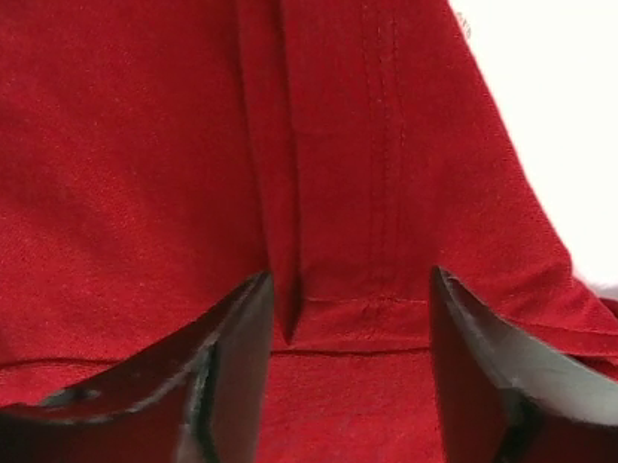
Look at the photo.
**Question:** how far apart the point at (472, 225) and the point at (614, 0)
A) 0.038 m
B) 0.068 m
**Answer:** B) 0.068 m

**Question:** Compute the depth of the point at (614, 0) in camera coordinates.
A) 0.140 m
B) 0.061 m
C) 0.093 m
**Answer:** A) 0.140 m

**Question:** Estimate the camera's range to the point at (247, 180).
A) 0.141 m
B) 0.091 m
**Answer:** A) 0.141 m

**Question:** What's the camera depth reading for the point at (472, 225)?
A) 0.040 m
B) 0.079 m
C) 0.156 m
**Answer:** C) 0.156 m

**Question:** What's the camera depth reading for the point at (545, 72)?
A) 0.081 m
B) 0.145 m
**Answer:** B) 0.145 m

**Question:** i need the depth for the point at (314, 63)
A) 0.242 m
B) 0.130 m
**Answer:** B) 0.130 m

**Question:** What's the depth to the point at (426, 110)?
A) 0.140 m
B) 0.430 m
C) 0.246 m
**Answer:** A) 0.140 m

